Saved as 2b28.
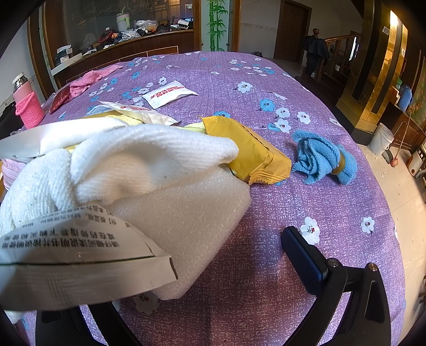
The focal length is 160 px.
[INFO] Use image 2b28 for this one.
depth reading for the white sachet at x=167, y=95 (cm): 22.2
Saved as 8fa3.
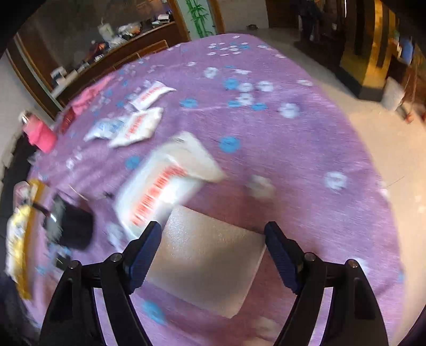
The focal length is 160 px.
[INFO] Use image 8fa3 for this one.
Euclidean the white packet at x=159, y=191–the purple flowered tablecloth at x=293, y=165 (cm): 12.5
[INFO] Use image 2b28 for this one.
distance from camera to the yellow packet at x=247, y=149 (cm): 10.8
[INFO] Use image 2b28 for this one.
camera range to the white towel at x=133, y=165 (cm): 6.8
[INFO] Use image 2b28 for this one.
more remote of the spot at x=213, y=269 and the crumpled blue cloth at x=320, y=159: crumpled blue cloth at x=320, y=159
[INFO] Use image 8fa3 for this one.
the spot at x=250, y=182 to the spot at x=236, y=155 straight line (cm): 3.3
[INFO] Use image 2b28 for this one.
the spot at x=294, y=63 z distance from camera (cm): 321.2
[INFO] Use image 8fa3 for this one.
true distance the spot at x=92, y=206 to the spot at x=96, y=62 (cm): 119.8
